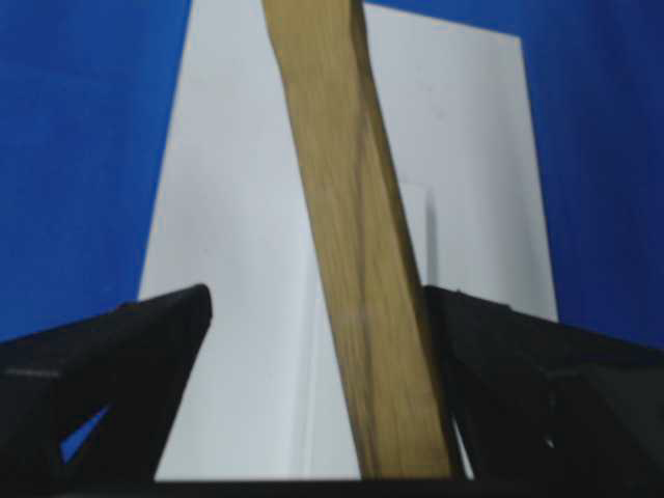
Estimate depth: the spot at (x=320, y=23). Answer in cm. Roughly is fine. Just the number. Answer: 14
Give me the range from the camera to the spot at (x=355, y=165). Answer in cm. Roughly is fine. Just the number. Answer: 11
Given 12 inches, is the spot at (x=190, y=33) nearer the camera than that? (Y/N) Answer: N
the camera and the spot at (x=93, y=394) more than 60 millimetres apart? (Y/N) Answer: Y
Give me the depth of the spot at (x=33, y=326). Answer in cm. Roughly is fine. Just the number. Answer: 30
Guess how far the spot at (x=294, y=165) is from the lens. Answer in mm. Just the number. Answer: 372
